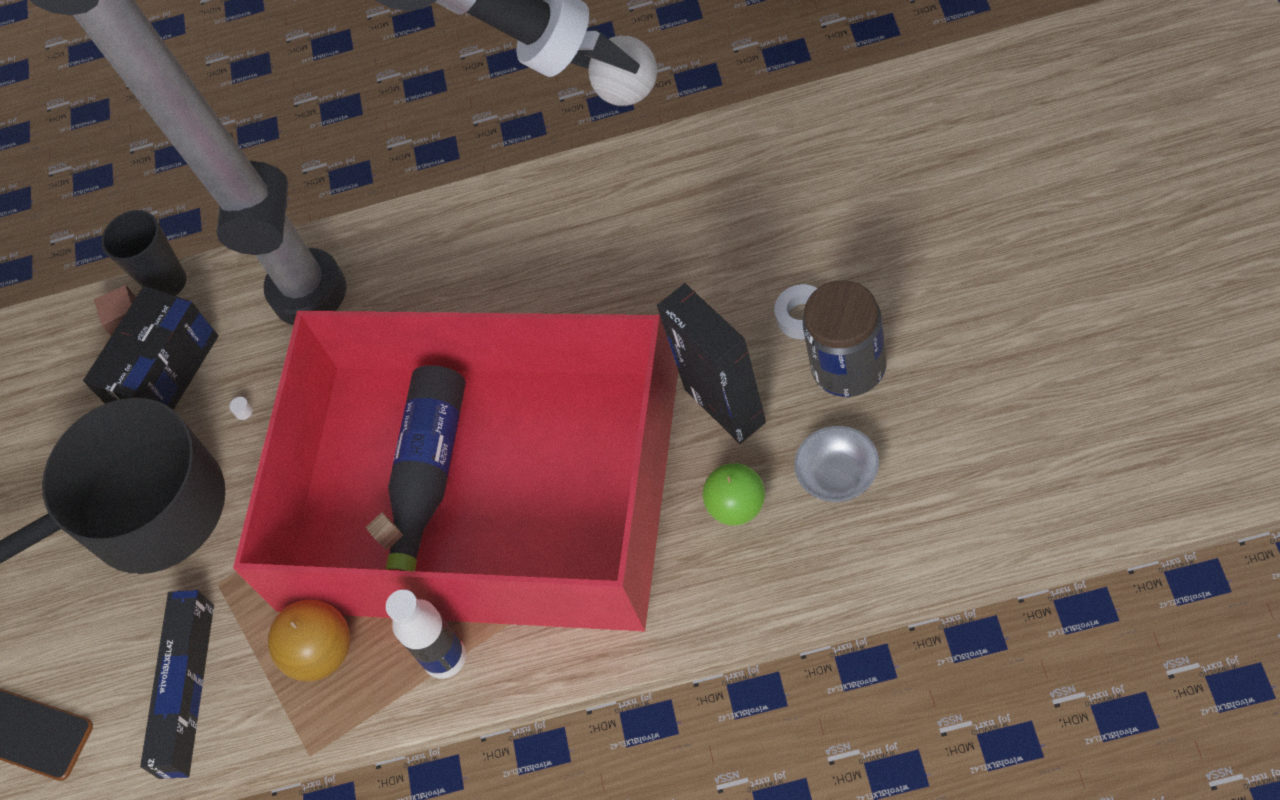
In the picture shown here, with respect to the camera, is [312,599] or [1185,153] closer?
[312,599]

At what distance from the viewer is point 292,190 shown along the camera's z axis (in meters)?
3.195

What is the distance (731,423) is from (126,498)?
689mm

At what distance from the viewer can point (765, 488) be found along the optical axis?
1752 millimetres

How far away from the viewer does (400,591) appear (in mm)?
1608

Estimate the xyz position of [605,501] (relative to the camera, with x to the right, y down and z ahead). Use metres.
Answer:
(-0.036, 0.107, 1.775)

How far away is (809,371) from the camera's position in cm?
180.9

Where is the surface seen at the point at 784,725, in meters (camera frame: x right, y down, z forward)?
(0.217, 0.488, 2.526)

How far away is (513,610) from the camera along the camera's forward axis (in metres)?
1.693

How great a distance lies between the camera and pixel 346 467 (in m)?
1.853

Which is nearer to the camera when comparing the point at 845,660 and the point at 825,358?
the point at 825,358

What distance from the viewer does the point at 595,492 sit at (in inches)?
70.17

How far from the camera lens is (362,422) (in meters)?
1.877

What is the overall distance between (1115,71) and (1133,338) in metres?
0.352

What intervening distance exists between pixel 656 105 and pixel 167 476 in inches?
59.17

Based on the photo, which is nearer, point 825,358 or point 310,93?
point 825,358

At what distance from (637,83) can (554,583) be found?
485mm
